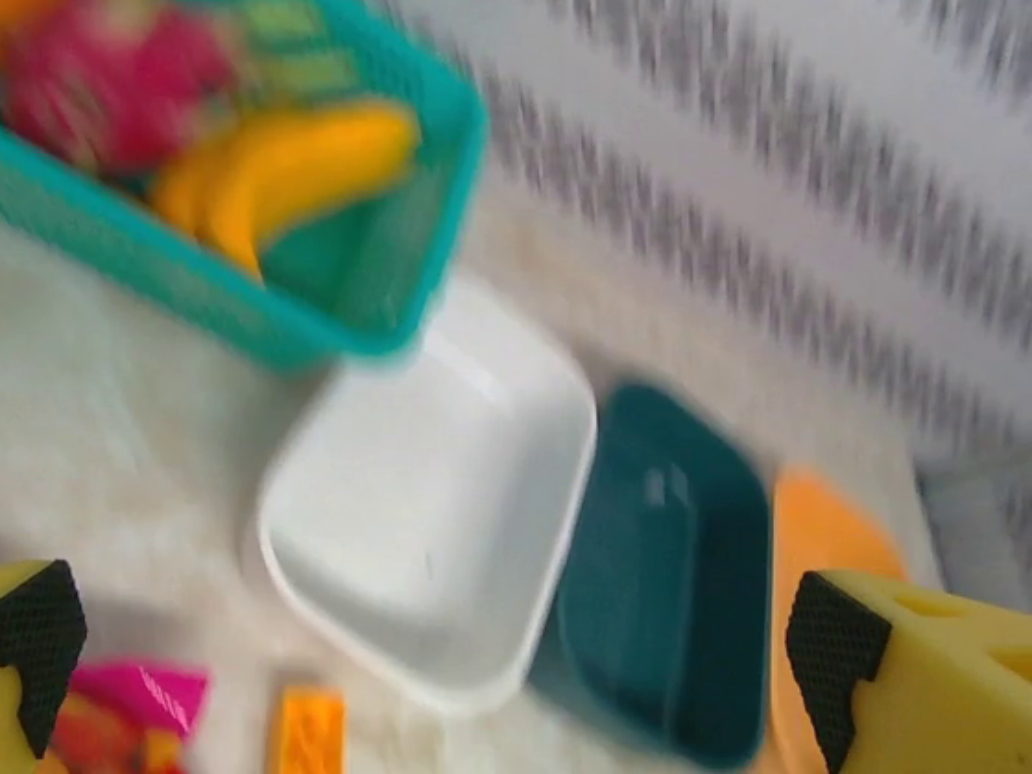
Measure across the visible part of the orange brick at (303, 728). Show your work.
Actual size ≈ 3.6 cm
Endpoints: (268, 728), (344, 728)
Size in the image = 344 − 268 = 76 px
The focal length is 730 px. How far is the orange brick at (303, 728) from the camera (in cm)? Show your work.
Distance from the camera = focal length × actual size ÷ size in the image = 730 × 3.6 ÷ 76 = 34.6 cm
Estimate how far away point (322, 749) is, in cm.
34.1
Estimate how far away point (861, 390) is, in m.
0.77
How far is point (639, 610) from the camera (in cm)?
50.8
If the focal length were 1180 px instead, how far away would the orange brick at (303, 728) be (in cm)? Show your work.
Distance from the camera = focal length × actual size ÷ size in the image = 1180 × 3.6 ÷ 76 = 55.9 cm
